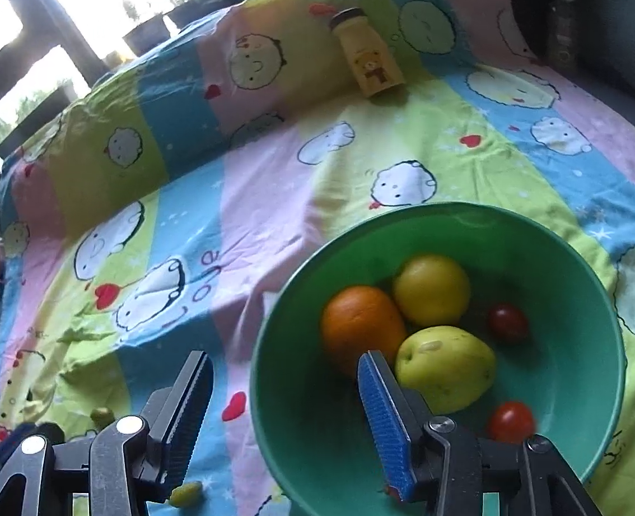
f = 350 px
> How much distance separates the camera from the spot at column 450, row 409? In millimeters, please.
173
> Guess how far the spot at column 513, row 162 is from the lens. In millimeters, please.
319
> Depth estimate for the spot at column 68, row 413, please. In millimeters, please.
274
